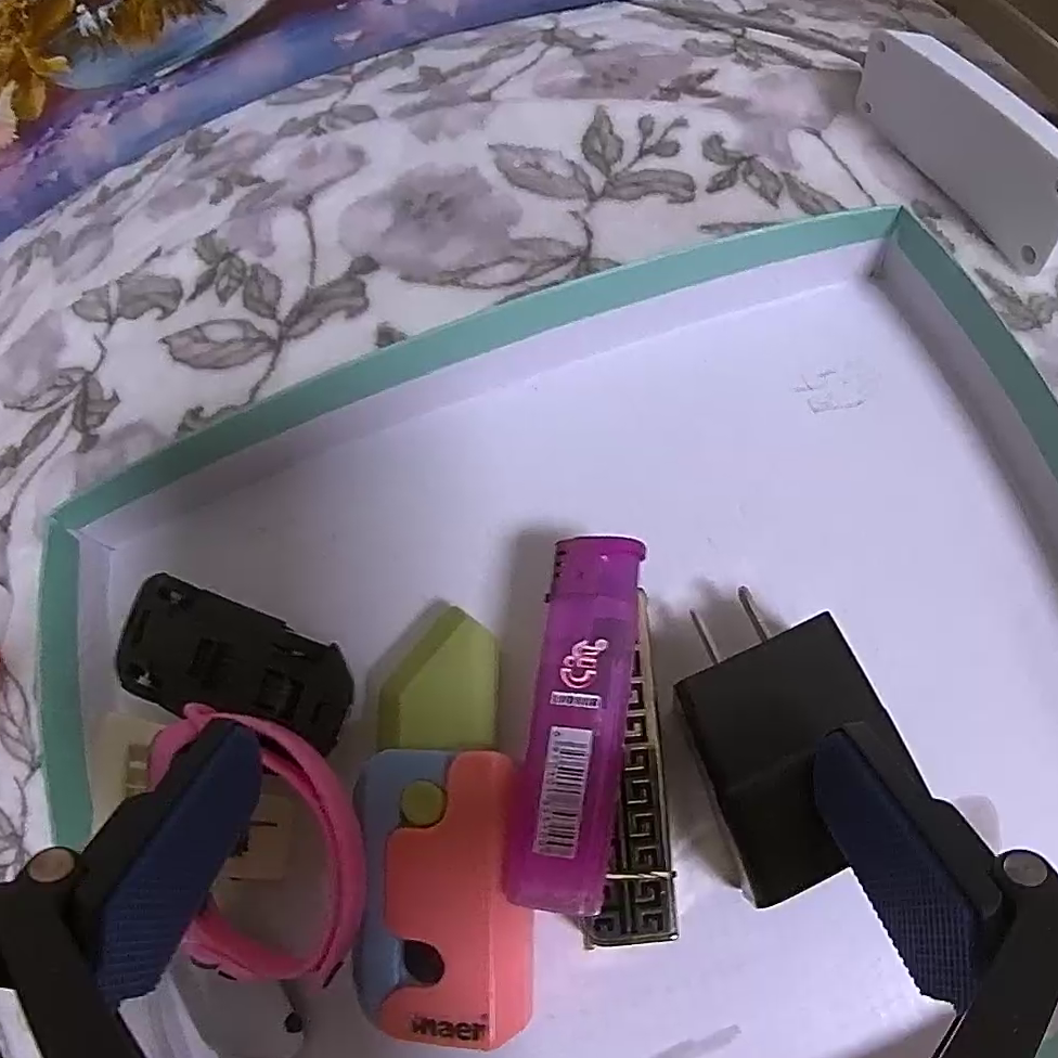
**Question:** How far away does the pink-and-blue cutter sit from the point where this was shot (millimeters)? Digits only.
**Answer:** 124

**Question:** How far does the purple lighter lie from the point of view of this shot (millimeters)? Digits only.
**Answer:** 127

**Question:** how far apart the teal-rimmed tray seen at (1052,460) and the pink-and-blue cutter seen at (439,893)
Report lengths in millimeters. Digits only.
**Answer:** 186

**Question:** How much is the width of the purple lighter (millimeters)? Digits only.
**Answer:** 19

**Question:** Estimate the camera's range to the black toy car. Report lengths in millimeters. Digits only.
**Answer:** 147

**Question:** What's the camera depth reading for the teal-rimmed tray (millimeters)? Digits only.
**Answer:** 138

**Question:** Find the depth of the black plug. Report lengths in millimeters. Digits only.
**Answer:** 117

